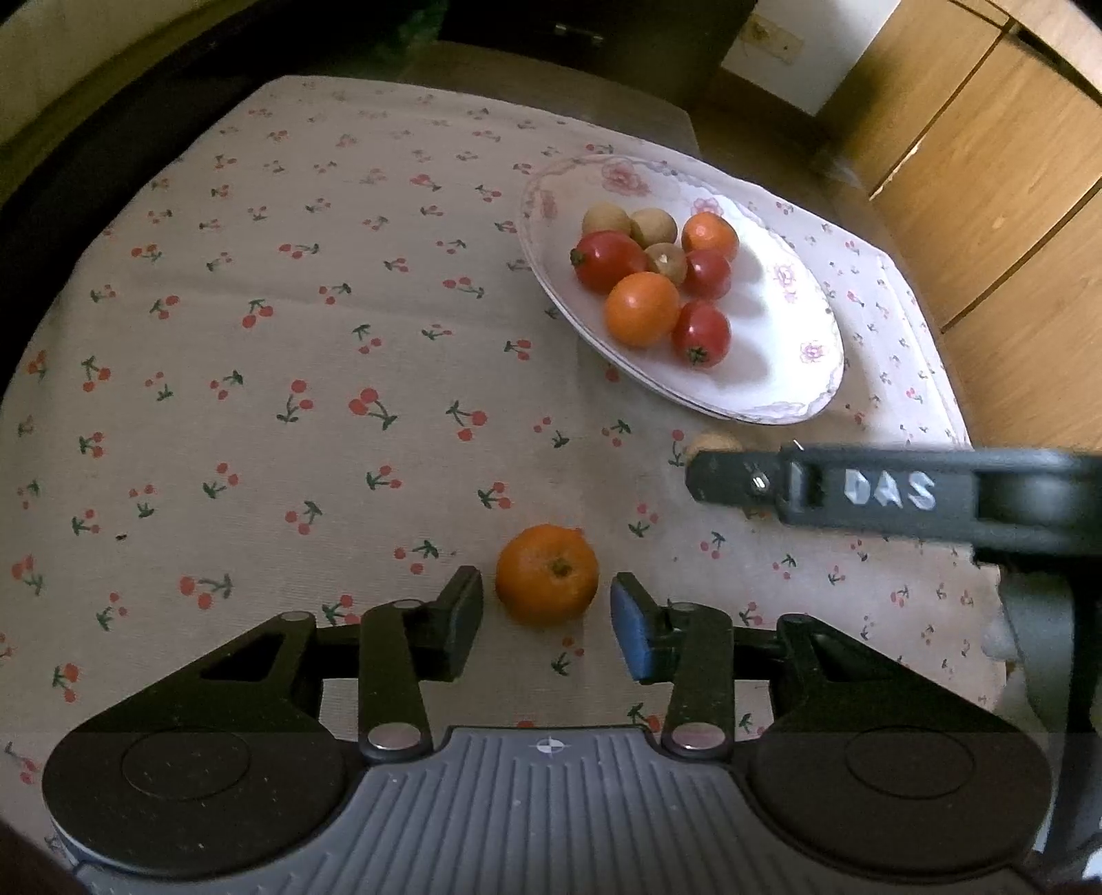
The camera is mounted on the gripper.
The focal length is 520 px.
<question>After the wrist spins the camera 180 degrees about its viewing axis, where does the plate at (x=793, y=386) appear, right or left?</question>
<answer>left</answer>
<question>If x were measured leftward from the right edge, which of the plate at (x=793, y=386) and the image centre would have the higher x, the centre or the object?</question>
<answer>the centre</answer>
